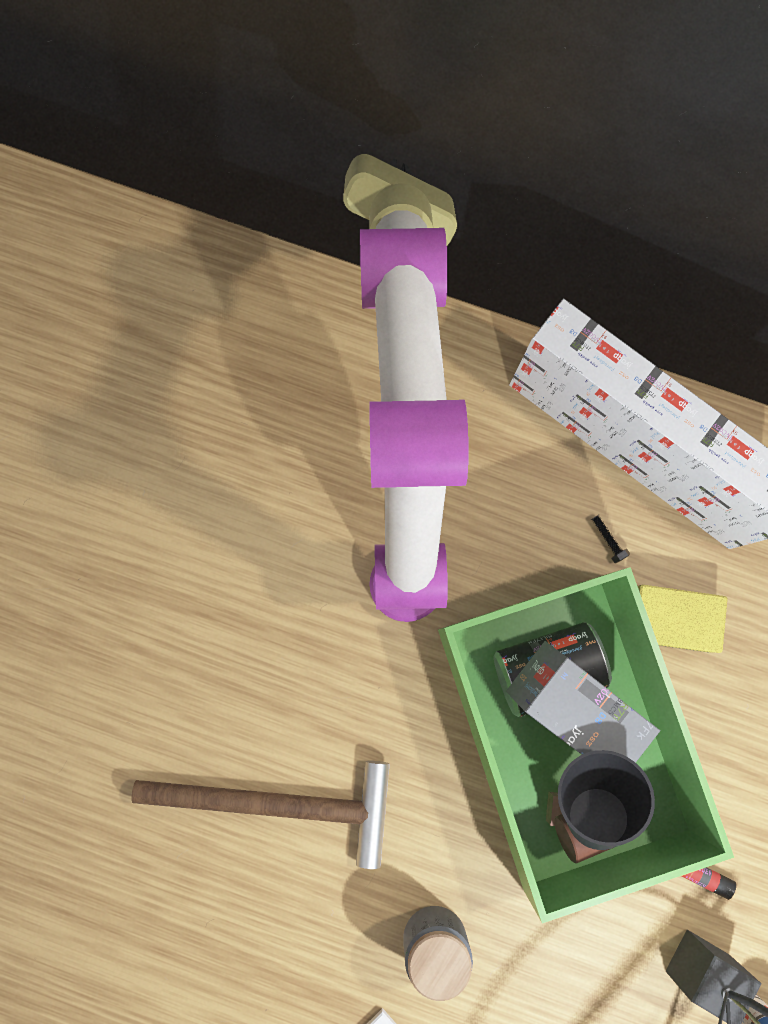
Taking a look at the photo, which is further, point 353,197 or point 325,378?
point 325,378

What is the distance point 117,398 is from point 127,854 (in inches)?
20.24

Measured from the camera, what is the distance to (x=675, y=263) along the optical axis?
1.103 meters

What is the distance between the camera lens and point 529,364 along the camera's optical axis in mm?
1034

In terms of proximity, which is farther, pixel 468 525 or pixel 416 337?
pixel 468 525

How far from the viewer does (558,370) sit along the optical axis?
992 millimetres

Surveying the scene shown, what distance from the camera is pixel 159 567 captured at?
3.652 ft

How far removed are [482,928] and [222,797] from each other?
0.317m

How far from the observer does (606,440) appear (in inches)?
42.43

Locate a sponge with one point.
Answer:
[685, 618]

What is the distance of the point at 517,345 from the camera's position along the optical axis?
1148mm

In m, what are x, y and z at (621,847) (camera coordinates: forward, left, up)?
(1.071, -0.261, -0.368)

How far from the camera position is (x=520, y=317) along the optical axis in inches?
56.20

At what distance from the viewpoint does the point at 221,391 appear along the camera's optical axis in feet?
3.740

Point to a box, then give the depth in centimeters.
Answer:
(579, 706), 95.8 centimeters

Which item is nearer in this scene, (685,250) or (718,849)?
(718,849)

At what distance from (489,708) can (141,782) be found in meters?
0.391

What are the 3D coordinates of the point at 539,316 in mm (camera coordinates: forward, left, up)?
(1398, -223, 280)

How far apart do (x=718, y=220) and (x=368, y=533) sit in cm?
49.6
